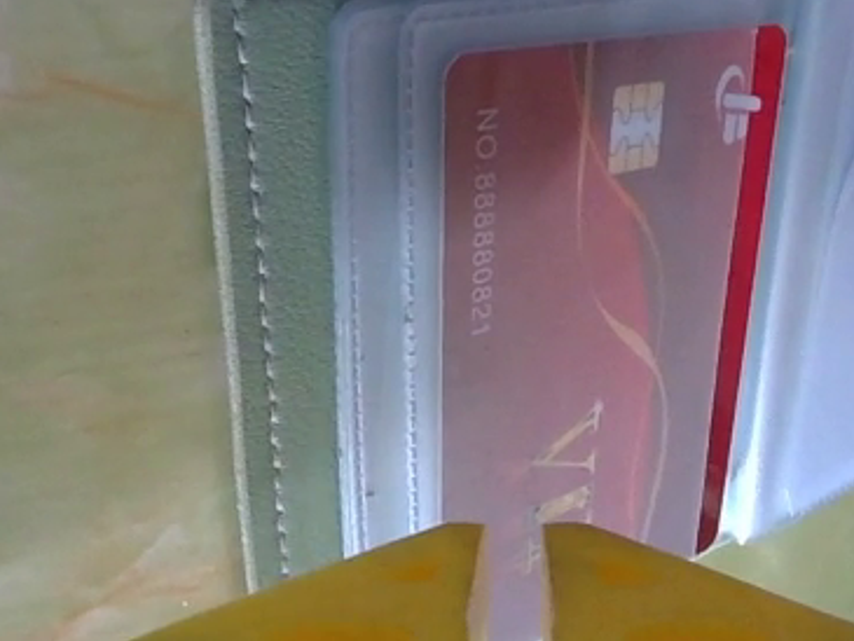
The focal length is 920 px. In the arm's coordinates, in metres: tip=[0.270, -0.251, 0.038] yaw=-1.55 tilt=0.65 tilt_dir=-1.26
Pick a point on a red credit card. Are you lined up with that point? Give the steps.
Red credit card: at (574, 298)
Where the gripper would land, going straight down: (432, 439)
Gap right in the picture ≈ 0.020 m
Gap up in the picture ≈ 0.014 m
Picture right, in the arm's axes = (cos(yaw), sin(yaw)) = (cos(-1.55), sin(-1.55)) = (0.021, -1.000)
Picture up, in the arm's axes = (-sin(yaw), cos(yaw)) = (1.000, 0.021)
Move = gap right × picture right + gap up × picture up = 0.020 × (0.021, -1.000) + 0.014 × (1.000, 0.021) = (0.014, -0.020) m
Goal = tip + move = (0.270, -0.251) + (0.014, -0.020) = (0.284, -0.271) m
Distance to move = √(0.014² + (-0.020)²) = 0.024 m
Lined up (within 0.02 m)? 0.024 ≥ 0.02, so no
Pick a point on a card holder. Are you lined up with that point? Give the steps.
Card holder: at (281, 342)
Where the gripper would land, going straight down: (432, 439)
Gap right in the picture ≈ -0.016 m
Gap up in the picture ≈ 0.016 m
Picture right, in the arm's axes = (cos(yaw), sin(yaw)) = (cos(-1.55), sin(-1.55)) = (0.021, -1.000)
Picture up, in the arm's axes = (-sin(yaw), cos(yaw)) = (1.000, 0.021)
Move = gap right × picture right + gap up × picture up = -0.016 × (0.021, -1.000) + 0.016 × (1.000, 0.021) = (0.016, 0.016) m
Goal = tip + move = (0.270, -0.251) + (0.016, 0.016) = (0.286, -0.235) m
Distance to move = √(0.016² + 0.016²) = 0.023 m
Lined up (within 0.02 m)? 0.023 ≥ 0.02, so no
